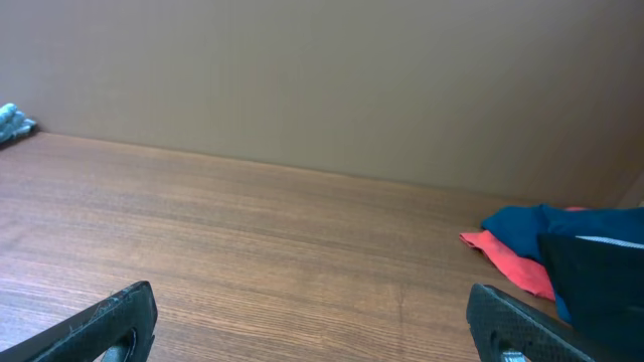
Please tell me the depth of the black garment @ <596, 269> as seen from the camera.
Estimated at 0.352 m.
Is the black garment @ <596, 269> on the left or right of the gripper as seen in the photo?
The black garment @ <596, 269>? right.
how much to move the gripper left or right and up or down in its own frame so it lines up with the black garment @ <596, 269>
It's 0.301 m to the right and 0.164 m down in the gripper's frame.
